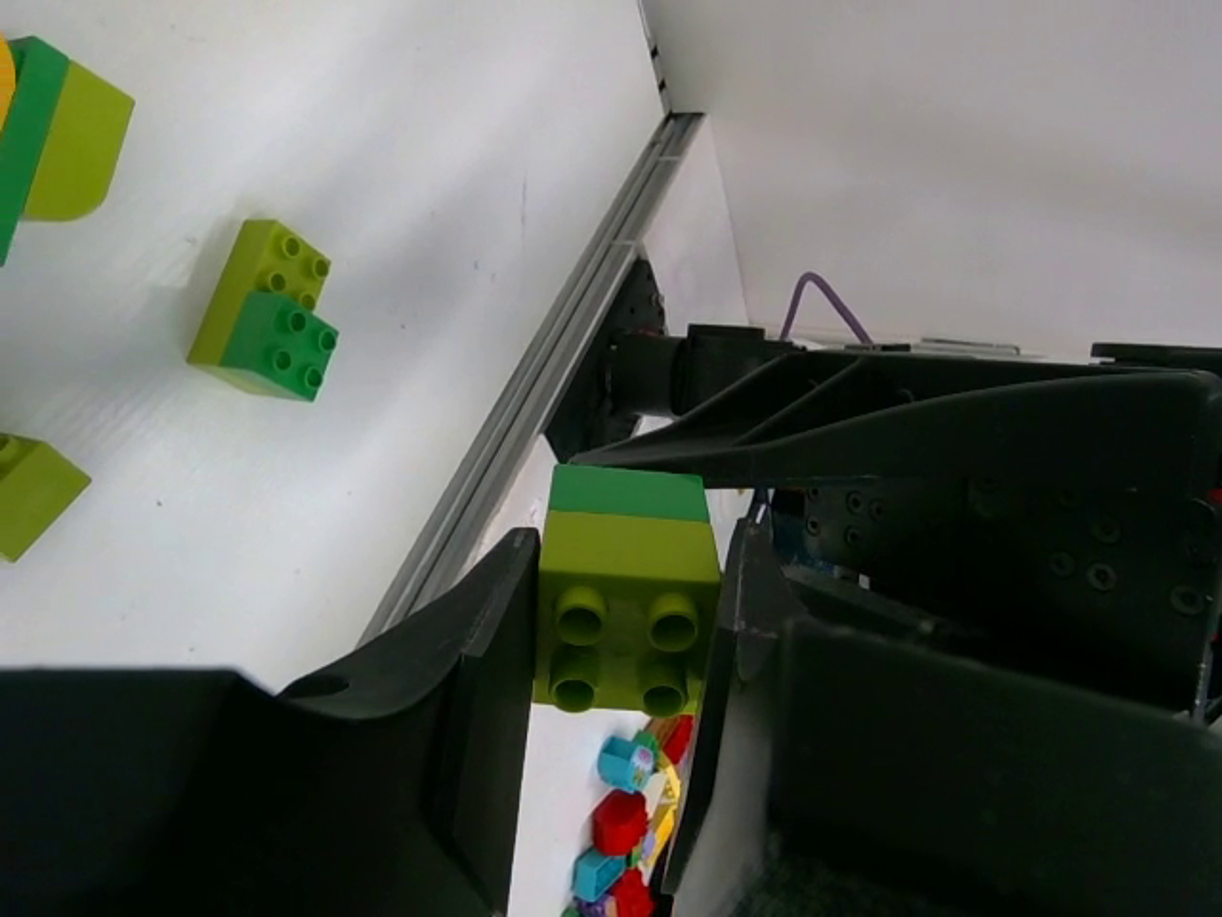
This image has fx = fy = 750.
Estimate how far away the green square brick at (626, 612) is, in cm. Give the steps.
Real span ≈ 3.5 cm
Edges: (621, 707), (633, 516)
Span in the image = √((633 - 621)² + (707 - 516)²) = 191 px
Depth = focal length · real span / span in the image = 750 · 3.5 / 191 = 13.7 cm
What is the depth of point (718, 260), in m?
0.785
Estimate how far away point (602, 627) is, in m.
0.129
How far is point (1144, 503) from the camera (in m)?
0.144
